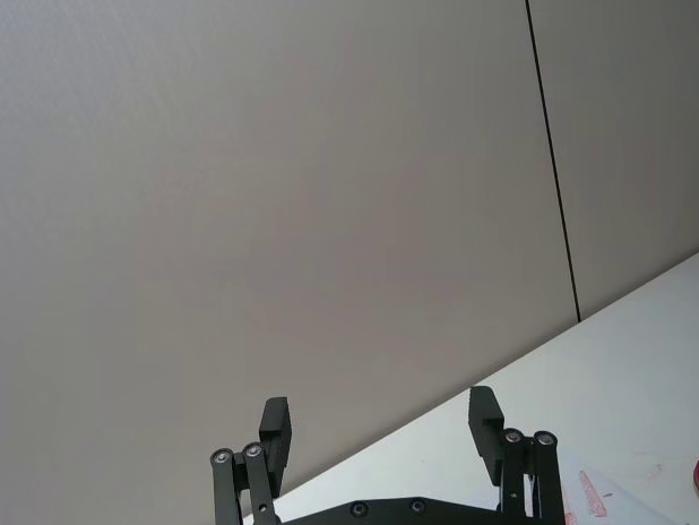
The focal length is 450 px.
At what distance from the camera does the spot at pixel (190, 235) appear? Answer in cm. roughly 34.9cm
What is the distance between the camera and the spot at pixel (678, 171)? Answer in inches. roughly 24.7in
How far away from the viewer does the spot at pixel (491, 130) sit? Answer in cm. roughly 46.5cm
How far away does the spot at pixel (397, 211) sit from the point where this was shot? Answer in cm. roughly 42.8cm
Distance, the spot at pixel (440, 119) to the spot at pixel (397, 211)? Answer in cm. roughly 10.1cm
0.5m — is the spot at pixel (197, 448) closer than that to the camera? yes
